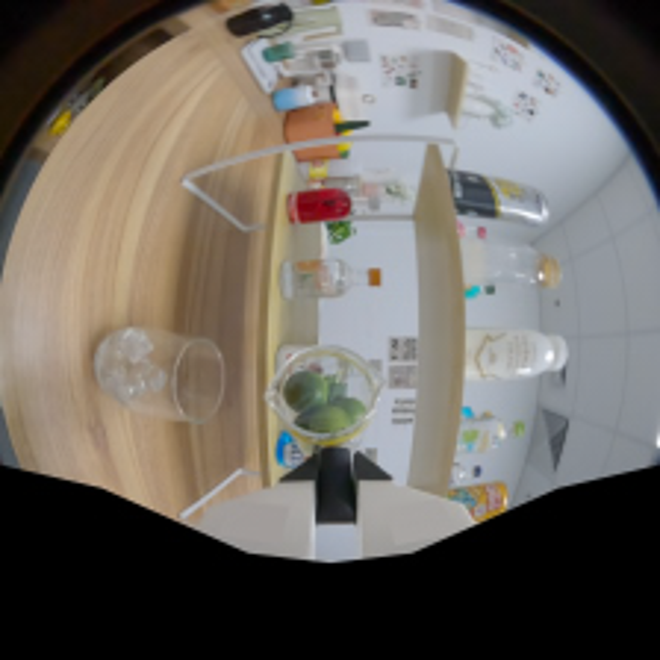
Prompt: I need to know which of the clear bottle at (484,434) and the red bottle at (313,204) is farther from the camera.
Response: The red bottle

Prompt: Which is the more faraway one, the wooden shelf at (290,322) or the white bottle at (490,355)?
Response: The wooden shelf

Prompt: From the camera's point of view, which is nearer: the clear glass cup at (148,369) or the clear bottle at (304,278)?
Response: The clear glass cup

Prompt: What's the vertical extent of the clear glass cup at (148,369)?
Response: 0.136 metres

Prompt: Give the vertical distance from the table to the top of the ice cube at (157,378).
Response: 0.125 metres

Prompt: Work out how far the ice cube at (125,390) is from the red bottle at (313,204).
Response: 0.247 metres

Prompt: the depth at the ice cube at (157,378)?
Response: 0.137 metres

